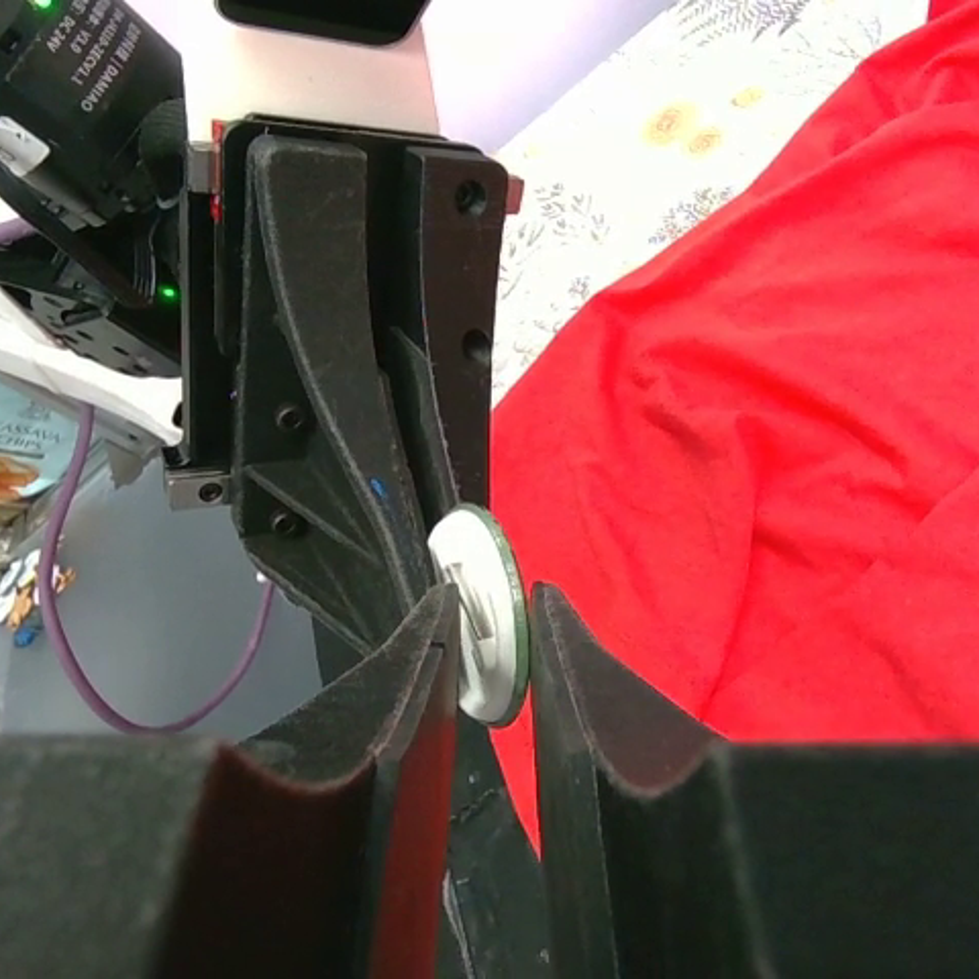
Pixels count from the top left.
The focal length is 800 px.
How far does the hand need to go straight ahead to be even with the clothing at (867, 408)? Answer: about 179 millimeters
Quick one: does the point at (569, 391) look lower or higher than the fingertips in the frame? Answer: higher
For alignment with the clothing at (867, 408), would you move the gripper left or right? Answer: right
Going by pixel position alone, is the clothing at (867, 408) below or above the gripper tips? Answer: above
